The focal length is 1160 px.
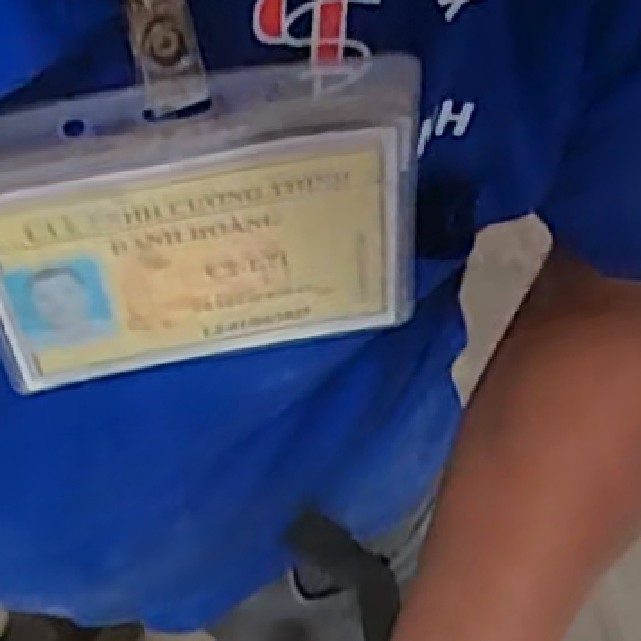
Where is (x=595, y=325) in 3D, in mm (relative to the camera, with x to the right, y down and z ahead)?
(102, 2, 427)

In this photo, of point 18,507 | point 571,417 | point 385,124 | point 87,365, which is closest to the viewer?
point 385,124

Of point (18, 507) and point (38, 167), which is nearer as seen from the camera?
point (38, 167)

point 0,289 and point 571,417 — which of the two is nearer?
point 0,289

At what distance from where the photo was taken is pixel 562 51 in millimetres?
255

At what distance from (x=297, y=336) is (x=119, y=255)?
54mm

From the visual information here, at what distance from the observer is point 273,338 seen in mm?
291

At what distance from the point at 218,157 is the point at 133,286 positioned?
0.039 metres

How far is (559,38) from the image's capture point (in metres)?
0.252

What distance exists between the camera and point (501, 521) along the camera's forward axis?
451mm

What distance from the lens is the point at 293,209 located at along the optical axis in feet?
0.849

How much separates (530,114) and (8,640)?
1273mm

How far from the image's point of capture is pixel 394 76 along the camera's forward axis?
238 mm

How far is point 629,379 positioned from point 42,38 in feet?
0.912

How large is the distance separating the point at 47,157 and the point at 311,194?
57mm

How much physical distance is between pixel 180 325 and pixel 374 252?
1.94 inches

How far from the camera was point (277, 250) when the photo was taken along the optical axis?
26.7cm

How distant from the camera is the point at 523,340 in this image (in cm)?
46.0

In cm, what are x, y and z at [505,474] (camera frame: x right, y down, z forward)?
(7.3, 6.1, 45.3)

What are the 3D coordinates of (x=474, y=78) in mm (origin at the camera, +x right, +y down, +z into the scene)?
(34, -53, 253)

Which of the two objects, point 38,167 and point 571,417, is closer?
point 38,167

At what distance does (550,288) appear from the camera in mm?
456

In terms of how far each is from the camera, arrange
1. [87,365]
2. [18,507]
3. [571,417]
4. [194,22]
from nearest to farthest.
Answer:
[194,22], [87,365], [18,507], [571,417]
